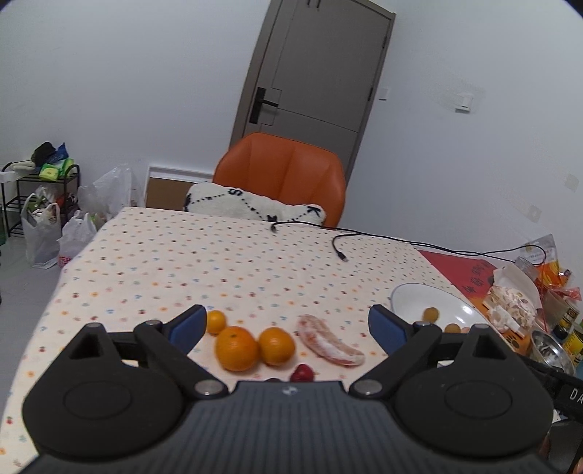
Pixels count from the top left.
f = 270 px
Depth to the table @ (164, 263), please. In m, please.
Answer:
~0.349m
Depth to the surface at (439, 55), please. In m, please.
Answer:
~1.052m
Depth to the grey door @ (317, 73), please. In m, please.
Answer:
~1.491m
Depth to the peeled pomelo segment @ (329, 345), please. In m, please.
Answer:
~0.268m
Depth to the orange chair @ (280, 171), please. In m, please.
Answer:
~0.979m
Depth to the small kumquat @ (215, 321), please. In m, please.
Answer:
~0.259m
